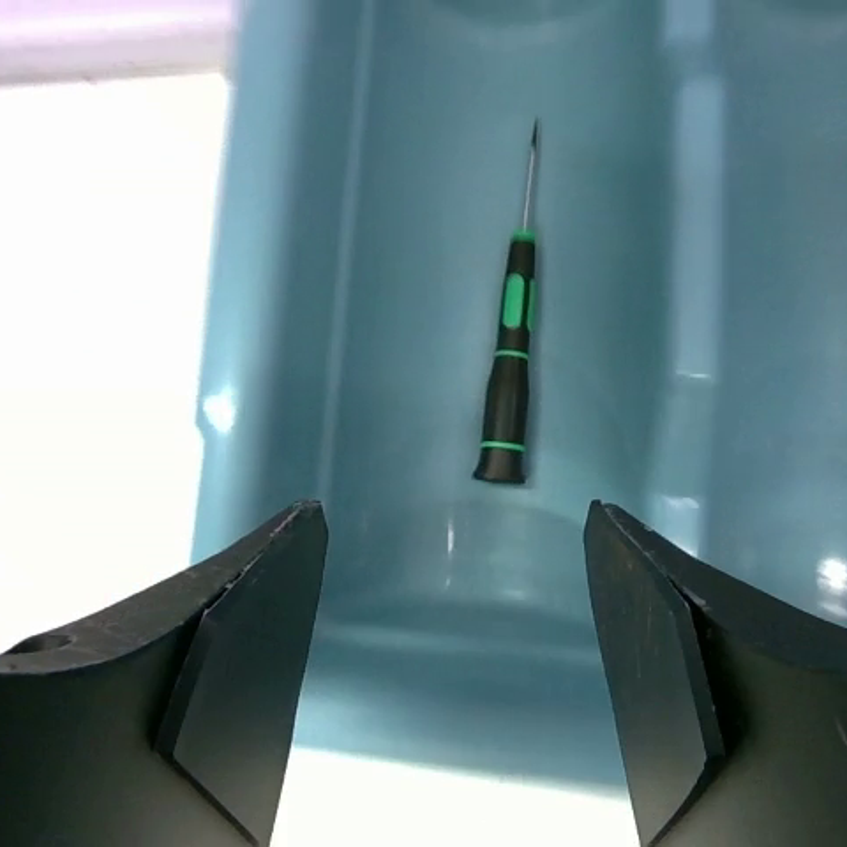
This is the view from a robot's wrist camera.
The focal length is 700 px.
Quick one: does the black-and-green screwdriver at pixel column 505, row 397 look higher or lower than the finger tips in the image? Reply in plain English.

The black-and-green screwdriver at pixel column 505, row 397 is higher in the image.

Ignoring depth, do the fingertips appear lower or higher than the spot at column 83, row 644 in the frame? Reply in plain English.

The fingertips are higher in the frame.

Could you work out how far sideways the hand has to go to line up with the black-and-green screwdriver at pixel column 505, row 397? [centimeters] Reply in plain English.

The horizontal offset in the image from the tool tip to the black-and-green screwdriver at pixel column 505, row 397 is 1.9 cm to the right.

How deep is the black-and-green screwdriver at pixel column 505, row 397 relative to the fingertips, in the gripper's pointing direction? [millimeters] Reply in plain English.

Counting only the direction the gripper points, the black-and-green screwdriver at pixel column 505, row 397 is ahead of the jaw tips by 87 mm.

